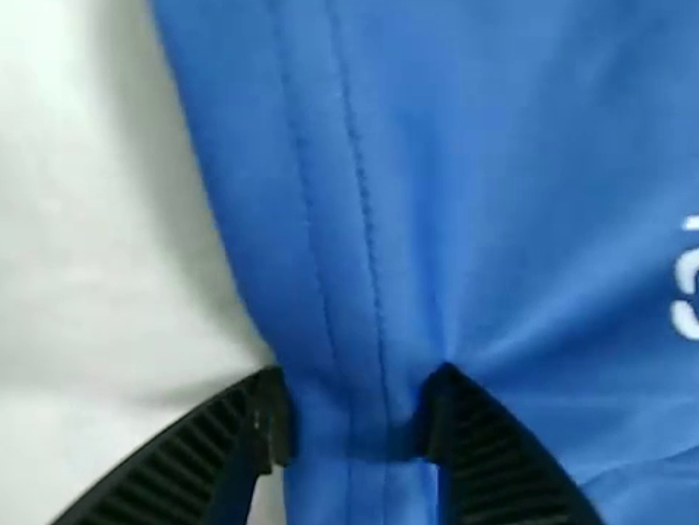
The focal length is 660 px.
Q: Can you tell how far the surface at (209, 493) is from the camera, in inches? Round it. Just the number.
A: 4
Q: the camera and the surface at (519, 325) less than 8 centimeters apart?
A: No
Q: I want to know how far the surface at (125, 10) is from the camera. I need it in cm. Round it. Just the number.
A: 9
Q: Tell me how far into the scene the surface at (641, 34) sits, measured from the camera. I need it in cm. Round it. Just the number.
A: 10
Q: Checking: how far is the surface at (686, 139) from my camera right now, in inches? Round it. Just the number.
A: 4
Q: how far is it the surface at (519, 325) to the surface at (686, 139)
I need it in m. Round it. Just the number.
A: 0.04
